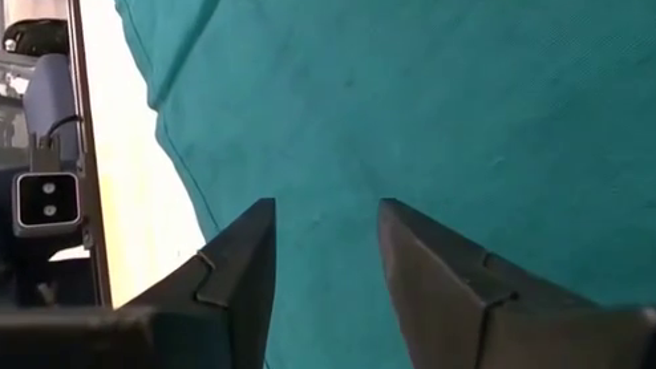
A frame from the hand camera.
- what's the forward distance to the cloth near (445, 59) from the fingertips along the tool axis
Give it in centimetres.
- 3.4 cm more.
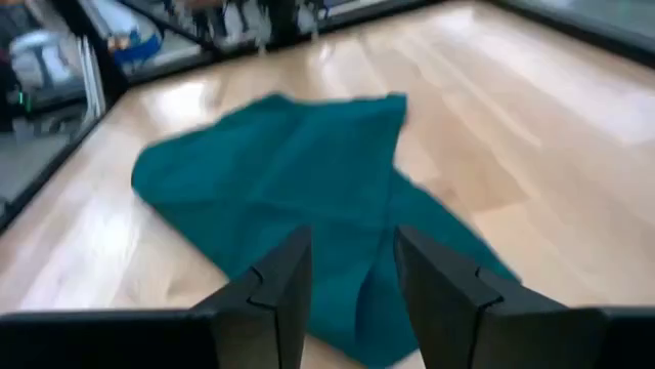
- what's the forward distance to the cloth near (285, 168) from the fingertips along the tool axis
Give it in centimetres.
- 23.1 cm more.
